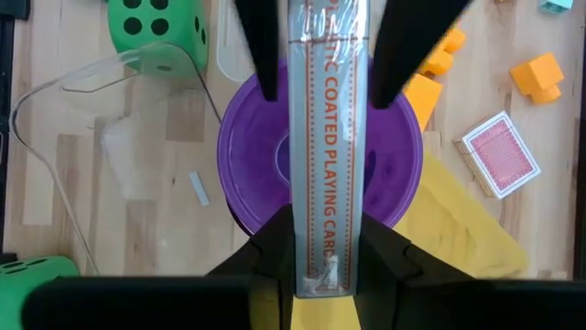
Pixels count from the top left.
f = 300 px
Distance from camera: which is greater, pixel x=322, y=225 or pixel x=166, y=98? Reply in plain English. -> It would be pixel x=166, y=98.
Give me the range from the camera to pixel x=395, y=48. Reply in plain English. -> It's roughly 7.4 centimetres from the lens.
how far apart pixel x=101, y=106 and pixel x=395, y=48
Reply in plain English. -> I get 39.4 centimetres.
